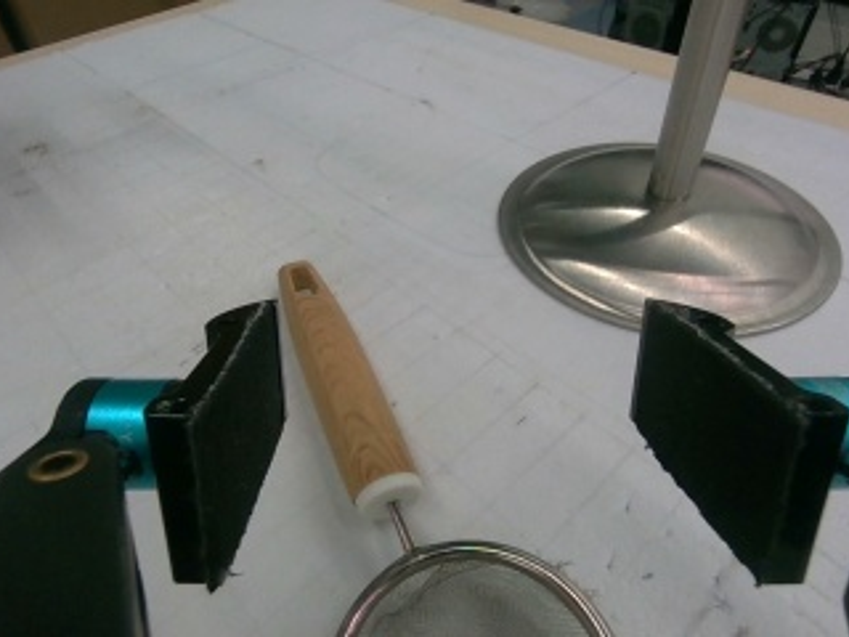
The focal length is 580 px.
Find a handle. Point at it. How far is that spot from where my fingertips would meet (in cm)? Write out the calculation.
Where the fingertips would meet: pixel (445, 351), depth ≈ 11.2 cm
Handle: pixel (351, 404), depth ≈ 18.1 cm
Forward = object depth − fingertip depth = 18.1 − 11.2 = 6.9 cm
Right of the fingertips ≈ -2.4 cm
Down from the fingertips ≈ 2.1 cm
Straight-line distance = √(forward² + right² + down²) = √(6.9² + (-2.4)² + 2.1²) = 7.6 cm
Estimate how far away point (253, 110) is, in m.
0.392
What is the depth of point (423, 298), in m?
0.246
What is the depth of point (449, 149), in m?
0.335
